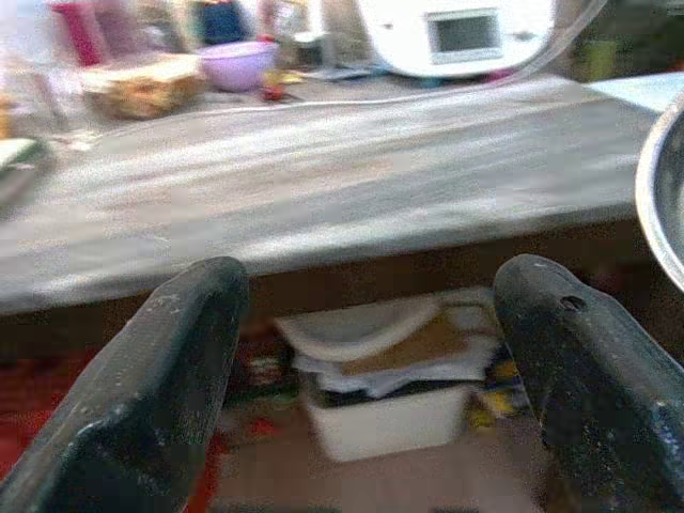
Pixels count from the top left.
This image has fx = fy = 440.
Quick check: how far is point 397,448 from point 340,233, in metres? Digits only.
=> 0.709
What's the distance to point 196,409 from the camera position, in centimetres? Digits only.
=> 7.2
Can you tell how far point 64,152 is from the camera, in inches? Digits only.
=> 20.0
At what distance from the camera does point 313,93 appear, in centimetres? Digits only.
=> 65.3
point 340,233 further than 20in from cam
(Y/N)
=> N.
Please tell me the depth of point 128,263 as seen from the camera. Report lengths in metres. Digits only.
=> 0.304
